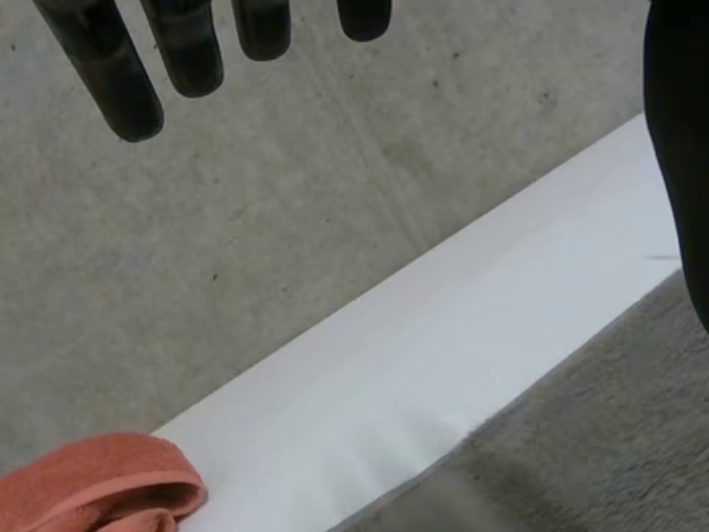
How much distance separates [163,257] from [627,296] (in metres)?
0.449

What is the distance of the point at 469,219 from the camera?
2.340 feet

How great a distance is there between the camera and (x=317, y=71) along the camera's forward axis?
2.158 ft

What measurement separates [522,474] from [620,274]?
17.1 cm

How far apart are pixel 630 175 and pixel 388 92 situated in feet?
0.871

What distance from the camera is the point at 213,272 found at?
653mm

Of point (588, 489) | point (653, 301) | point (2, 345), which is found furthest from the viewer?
point (2, 345)

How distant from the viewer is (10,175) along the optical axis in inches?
23.69

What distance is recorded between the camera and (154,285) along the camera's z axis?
2.103 feet

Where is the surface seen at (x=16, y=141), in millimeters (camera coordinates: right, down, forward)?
(-312, -115, 600)

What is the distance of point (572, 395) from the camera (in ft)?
0.982

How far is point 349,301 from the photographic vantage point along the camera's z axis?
0.690 meters

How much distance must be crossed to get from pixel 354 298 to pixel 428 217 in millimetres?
122

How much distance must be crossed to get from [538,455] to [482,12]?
1.824ft

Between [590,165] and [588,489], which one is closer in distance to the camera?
[588,489]

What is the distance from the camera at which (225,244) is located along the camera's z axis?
653mm

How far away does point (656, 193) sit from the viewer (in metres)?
0.471

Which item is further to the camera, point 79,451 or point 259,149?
point 259,149

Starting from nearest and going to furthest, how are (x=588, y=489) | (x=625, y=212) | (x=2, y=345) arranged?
(x=588, y=489), (x=625, y=212), (x=2, y=345)

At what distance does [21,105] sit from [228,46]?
0.198 meters

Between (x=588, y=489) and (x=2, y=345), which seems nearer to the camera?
(x=588, y=489)

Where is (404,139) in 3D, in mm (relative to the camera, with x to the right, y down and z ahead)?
(55, -136, 687)

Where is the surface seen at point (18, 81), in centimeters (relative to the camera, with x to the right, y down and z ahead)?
(-30.8, -16.9, 59.5)
